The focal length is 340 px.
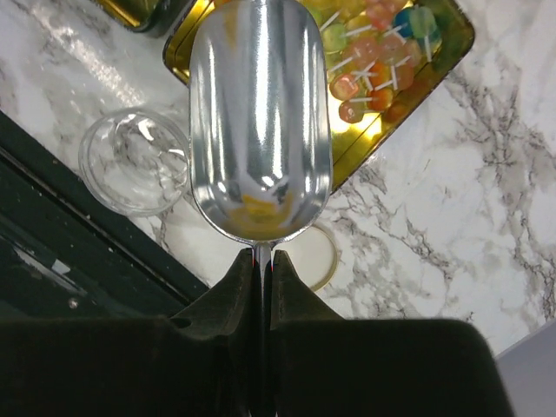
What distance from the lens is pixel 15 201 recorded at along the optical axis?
31.7cm

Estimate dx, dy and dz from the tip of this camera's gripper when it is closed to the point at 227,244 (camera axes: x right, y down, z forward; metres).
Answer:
(-0.049, 0.016, 0.203)

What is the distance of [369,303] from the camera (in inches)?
15.60

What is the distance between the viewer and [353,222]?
356 mm

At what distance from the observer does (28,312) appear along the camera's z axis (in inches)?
14.01

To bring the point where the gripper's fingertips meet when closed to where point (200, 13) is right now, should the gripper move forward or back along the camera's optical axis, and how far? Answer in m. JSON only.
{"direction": "forward", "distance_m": 0.083}

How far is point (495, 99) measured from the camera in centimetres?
32.2

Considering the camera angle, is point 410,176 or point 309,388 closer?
point 309,388

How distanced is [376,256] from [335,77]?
0.633 ft

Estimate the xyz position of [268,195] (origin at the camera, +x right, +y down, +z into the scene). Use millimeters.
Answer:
(-5, -5, 126)

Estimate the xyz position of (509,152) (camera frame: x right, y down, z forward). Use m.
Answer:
(0.233, -0.059, 0.343)

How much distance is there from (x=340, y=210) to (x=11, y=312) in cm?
36.1

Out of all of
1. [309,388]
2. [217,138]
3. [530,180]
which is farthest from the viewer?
[530,180]

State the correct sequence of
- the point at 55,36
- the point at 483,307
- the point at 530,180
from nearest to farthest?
the point at 55,36 → the point at 530,180 → the point at 483,307

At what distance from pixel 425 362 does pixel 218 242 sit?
330 millimetres

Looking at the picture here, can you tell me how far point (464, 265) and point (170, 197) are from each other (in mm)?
331

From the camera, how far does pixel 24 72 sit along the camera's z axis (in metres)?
0.278

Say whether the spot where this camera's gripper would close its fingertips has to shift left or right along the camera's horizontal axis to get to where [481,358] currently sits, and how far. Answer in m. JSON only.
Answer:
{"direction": "right", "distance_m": 0.025}

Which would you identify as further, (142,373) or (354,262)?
(354,262)

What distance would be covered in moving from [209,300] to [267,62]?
83 millimetres

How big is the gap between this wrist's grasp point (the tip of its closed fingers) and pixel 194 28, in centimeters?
18.0

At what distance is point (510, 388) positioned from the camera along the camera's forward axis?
0.450 m

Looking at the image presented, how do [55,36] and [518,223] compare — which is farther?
[518,223]

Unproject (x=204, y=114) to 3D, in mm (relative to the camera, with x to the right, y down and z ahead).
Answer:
(-28, -35, 124)

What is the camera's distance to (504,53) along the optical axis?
1.007ft

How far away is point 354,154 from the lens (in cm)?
30.7

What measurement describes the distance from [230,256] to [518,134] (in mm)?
315
